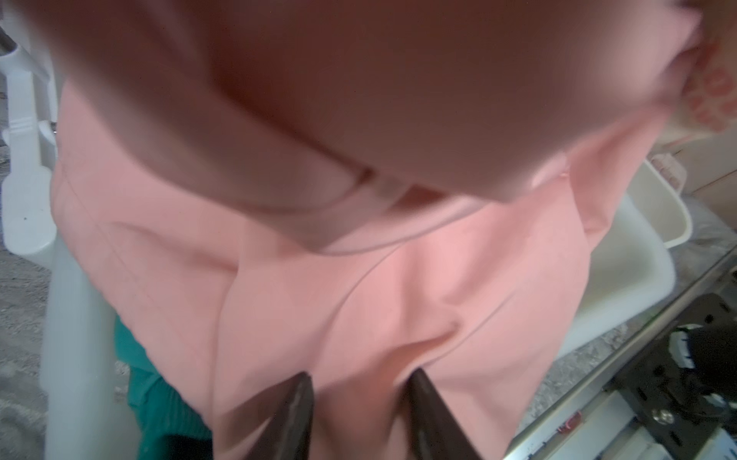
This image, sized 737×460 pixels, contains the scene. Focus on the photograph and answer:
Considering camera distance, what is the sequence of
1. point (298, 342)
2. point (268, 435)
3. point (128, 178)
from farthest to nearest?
1. point (128, 178)
2. point (298, 342)
3. point (268, 435)

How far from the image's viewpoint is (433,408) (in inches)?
2.77

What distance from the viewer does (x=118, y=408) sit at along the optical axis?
0.11m

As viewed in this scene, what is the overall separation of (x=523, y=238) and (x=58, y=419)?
0.656ft

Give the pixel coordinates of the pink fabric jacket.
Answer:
[359,79]

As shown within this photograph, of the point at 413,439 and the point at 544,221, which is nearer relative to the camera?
the point at 413,439

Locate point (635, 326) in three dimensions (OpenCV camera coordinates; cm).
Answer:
(27.6, 8.6, 26.0)

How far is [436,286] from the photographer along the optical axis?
0.320 ft

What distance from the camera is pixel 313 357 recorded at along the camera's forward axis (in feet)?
0.30

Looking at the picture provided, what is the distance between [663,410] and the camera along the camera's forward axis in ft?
0.74

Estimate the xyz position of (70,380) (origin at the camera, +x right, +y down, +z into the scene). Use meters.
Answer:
(-0.122, 0.057, 0.108)

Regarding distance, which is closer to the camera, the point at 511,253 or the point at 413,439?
the point at 413,439

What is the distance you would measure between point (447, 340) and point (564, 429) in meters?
0.22

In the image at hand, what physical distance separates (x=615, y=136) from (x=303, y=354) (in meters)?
0.17

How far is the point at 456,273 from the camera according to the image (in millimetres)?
101

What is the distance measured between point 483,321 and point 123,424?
15.1 cm

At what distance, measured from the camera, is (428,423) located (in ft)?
0.22

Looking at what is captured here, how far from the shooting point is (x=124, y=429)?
106mm

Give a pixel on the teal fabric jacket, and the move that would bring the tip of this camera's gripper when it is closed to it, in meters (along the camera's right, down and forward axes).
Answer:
(151,398), offset (-0.088, 0.013, 0.012)
